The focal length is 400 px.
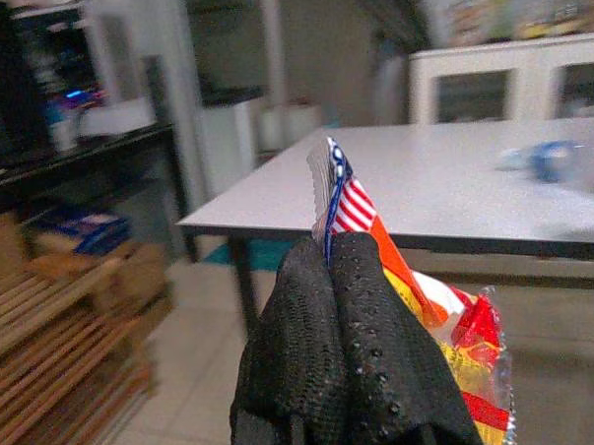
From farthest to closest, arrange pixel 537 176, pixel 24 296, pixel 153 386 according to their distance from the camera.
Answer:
pixel 153 386
pixel 24 296
pixel 537 176

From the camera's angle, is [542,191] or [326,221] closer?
[326,221]

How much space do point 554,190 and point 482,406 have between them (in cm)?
48.4

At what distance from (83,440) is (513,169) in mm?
1088

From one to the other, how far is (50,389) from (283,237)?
72.0 centimetres

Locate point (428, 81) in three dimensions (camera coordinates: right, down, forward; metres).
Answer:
(0.427, -0.461, 1.309)

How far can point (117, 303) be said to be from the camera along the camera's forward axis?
1.164 meters

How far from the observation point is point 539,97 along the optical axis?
125.2cm

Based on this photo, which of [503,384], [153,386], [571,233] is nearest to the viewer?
[503,384]

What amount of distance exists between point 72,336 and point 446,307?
114.7cm

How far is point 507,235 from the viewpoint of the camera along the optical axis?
0.412 meters

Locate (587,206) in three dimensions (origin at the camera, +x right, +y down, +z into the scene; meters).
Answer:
(0.329, -0.018, 0.455)

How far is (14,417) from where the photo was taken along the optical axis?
0.852 m

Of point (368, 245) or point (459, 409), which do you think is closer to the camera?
point (459, 409)

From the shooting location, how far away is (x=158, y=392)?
1.150m

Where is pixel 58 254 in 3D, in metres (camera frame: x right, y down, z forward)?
(-0.606, 0.081, 1.009)

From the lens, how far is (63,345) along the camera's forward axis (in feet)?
3.349

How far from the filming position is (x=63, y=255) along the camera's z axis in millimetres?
1000

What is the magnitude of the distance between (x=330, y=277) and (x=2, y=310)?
101.2cm

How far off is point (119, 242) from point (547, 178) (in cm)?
117.2

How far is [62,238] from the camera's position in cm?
113.1

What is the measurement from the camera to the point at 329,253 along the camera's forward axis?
8.6cm

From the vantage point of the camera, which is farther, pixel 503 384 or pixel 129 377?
pixel 129 377
